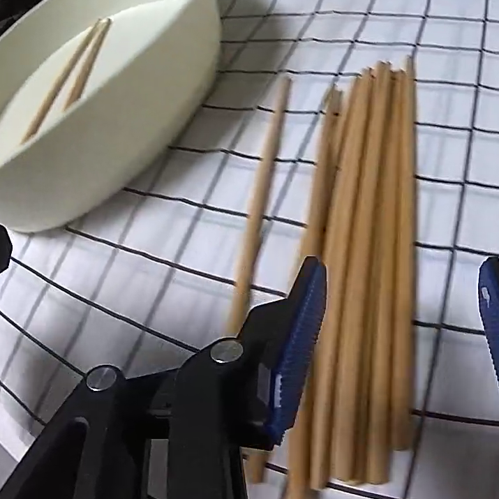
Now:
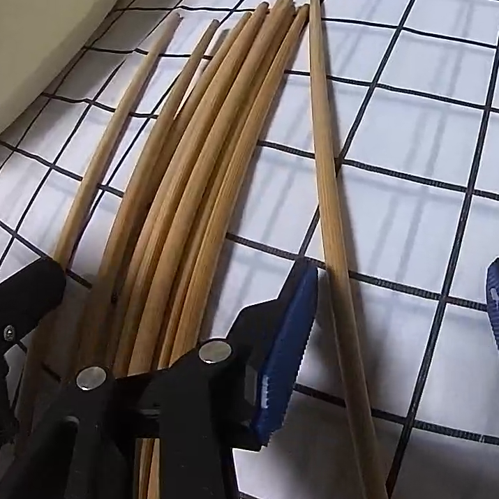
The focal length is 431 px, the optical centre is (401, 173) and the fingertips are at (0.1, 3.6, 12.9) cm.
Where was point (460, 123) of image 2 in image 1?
out of view
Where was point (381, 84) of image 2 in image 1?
[477, 128]
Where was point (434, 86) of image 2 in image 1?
out of view
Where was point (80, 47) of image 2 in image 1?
[199, 103]
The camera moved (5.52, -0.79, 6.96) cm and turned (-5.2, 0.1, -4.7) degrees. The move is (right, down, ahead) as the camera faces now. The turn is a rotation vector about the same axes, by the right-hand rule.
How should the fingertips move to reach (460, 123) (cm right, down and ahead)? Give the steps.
In image 1: out of view, so can't triangulate
Depth ~ 16.4 cm
Right of the camera = (x - centre x) * depth / focal length = (460 - 401) * 16.4 / 431 = 2.2 cm
Down from the camera = (y - centre y) * depth / focal length = (123 - 173) * 16.4 / 431 = -1.9 cm
Offset = (right, down, depth) - fingertips = (2.2, -1.9, 16.4) - (0.1, 3.6, 12.9) = (2.1, -5.5, 3.5) cm
Would closing now pinch that exact spot? no
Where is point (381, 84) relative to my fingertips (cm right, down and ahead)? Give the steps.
In image 1: (477, 128)
Lens distortion: small
Without the rotation = (477, 128) rotated by (5.2, -0.1, 4.7) degrees = (482, 95)
Disparity in x = 482 - 381 = 101 px
Pixels from centre = 482 - 401 = 81 px
Depth = (focal length * move right - pixels from centre * move ahead) / disparity = (431 * 5.52 - 81 * 6.96) / 101 = (2379.12 - 563.76) / 101 = 1815.36 / 101 = 18.0 cm
Right of the camera = (x - centre x) * depth / focal length = (381 - 401) * 18.0 / 431 = -0.8 cm
Down from the camera = (y - centre y) * depth / focal length = (84 - 173) * 18.0 / 431 = -3.7 cm
Offset = (right, down, depth) - fingertips = (-0.8, -3.7, 18.0) - (0.1, 3.6, 12.9) = (-0.9, -7.3, 5.1) cm
Would closing now pinch that exact spot? no
